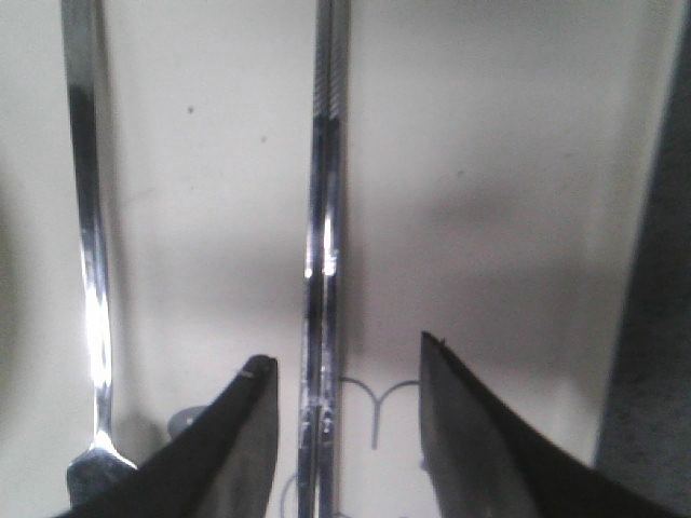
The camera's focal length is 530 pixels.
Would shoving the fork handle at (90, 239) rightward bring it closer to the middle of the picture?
yes
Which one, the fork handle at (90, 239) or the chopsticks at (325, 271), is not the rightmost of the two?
the fork handle
